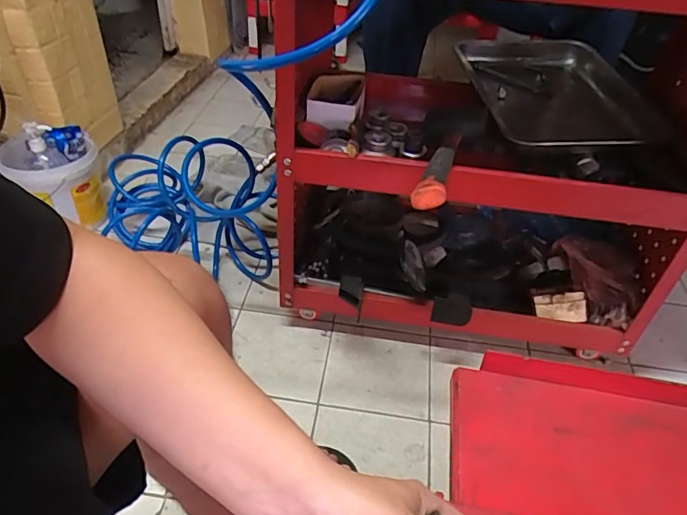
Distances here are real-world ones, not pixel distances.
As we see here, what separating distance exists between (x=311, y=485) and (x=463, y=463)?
0.889ft

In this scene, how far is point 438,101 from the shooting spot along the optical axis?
110.2 centimetres

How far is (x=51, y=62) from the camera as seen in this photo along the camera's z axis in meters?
1.169

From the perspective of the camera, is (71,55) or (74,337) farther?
(71,55)

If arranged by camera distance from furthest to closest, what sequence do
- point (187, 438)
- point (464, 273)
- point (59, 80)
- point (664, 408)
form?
point (59, 80), point (464, 273), point (664, 408), point (187, 438)

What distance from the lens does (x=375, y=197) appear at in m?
1.200

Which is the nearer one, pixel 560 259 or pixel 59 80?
pixel 560 259

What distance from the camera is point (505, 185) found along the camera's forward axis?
30.47 inches

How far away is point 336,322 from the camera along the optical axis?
41.94 inches

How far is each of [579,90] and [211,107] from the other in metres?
1.205

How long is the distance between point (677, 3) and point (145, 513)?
3.107ft

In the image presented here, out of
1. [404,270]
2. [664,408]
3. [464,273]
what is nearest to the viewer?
[664,408]

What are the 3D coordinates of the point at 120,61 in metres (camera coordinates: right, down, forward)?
(-0.817, -0.716, 1.893)

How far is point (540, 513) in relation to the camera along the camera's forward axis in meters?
0.476

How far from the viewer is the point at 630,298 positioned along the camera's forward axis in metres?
0.910

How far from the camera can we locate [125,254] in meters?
0.357

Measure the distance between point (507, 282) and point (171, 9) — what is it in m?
1.541

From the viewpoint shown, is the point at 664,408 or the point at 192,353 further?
the point at 664,408

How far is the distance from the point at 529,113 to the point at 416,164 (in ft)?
1.166

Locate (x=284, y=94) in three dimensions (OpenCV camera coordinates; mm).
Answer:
(-85, -235, 747)

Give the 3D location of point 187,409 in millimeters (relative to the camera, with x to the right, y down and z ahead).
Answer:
(-93, 90, 308)

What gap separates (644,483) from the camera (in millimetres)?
507

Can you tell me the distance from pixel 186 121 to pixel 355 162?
3.798 ft
